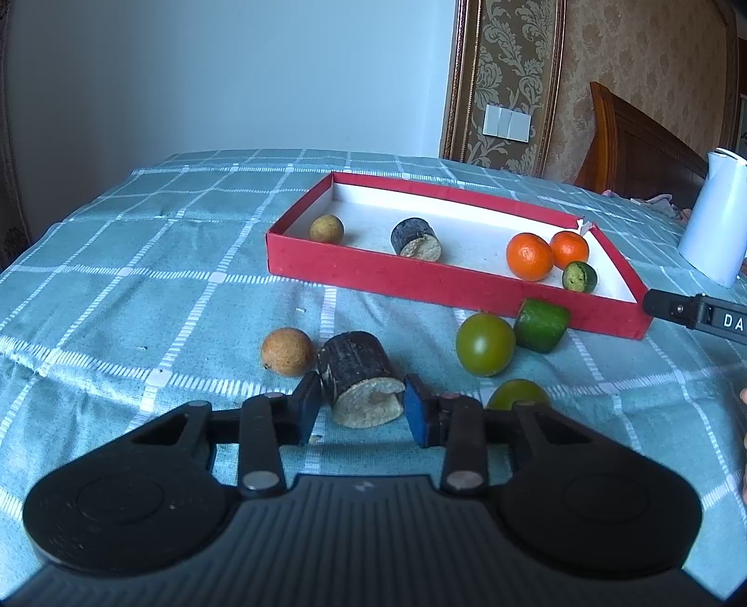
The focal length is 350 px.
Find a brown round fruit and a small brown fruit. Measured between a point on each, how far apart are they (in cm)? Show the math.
Brown round fruit: pixel (286, 349), depth ≈ 16.8 cm
Small brown fruit: pixel (327, 228), depth ≈ 27.6 cm
Offset across the image ≈ 8.1 cm
Depth offset = 27.6 − 16.8 = 10.8 cm
Distance = √(offset across the image² + depth offset²) = √(8.1² + 10.8²) = 13.5 cm
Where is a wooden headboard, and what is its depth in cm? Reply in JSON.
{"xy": [634, 158], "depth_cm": 101.8}
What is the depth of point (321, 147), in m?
0.856
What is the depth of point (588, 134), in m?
1.026
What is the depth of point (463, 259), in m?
0.302
